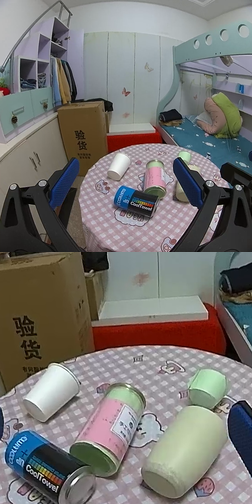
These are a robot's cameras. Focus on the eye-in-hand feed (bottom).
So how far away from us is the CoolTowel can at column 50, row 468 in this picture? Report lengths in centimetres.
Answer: It's roughly 30.9 centimetres from the lens.
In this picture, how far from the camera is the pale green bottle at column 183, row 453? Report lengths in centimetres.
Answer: Somewhere near 30.9 centimetres.
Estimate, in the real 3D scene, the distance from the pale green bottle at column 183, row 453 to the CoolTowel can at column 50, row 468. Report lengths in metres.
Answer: About 0.152 metres.
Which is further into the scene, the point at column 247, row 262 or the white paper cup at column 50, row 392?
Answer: The point at column 247, row 262 is the farther one.
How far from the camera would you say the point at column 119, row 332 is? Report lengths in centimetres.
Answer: Estimated at 151.7 centimetres.
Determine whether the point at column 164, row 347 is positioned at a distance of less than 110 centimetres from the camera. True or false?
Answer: True.
